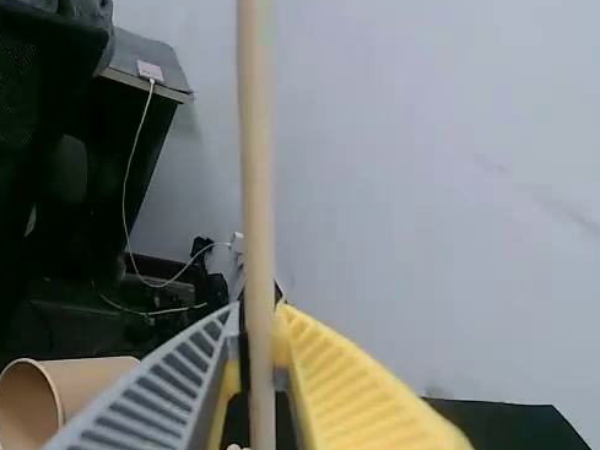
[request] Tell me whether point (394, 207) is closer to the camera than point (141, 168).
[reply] Yep
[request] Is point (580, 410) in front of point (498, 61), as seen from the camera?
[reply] Yep
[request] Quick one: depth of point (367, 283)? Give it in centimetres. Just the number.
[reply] 104.0
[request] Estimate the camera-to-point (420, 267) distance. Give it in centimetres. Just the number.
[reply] 93.6
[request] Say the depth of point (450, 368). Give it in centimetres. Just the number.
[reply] 85.8
